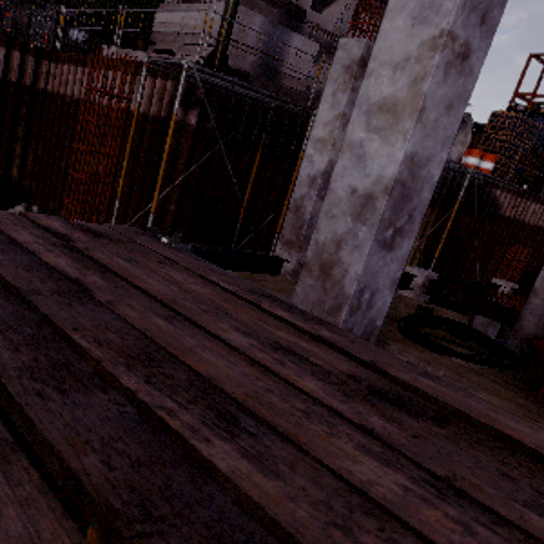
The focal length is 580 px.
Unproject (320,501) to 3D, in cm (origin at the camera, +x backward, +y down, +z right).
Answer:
(-75, 31, 6)

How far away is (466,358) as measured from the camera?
751 cm

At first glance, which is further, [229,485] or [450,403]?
[450,403]

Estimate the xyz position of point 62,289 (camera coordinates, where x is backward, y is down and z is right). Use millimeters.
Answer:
(-1336, 43, -501)

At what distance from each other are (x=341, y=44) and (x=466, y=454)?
11.7 metres

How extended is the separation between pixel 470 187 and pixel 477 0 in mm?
20971

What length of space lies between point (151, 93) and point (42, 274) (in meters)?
15.2

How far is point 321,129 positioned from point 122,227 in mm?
9963

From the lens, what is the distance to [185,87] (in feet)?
48.0

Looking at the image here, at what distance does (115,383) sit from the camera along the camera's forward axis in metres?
0.94

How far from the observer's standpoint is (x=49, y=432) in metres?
0.70

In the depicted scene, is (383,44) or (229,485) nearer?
(229,485)

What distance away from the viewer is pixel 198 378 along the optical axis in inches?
41.1

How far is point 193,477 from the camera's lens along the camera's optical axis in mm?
705

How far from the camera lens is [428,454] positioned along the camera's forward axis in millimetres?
1029

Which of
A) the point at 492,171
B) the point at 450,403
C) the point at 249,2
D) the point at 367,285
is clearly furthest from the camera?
the point at 492,171

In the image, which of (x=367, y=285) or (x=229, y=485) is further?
(x=367, y=285)

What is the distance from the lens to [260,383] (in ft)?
3.62

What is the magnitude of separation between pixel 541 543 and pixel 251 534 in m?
0.47

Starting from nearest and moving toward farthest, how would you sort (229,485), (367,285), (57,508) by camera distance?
1. (57,508)
2. (229,485)
3. (367,285)

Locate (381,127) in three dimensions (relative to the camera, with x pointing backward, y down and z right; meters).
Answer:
(-5.01, -1.09, 0.82)

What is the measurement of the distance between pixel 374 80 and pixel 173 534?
4.93 metres

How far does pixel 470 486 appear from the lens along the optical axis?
0.95 metres
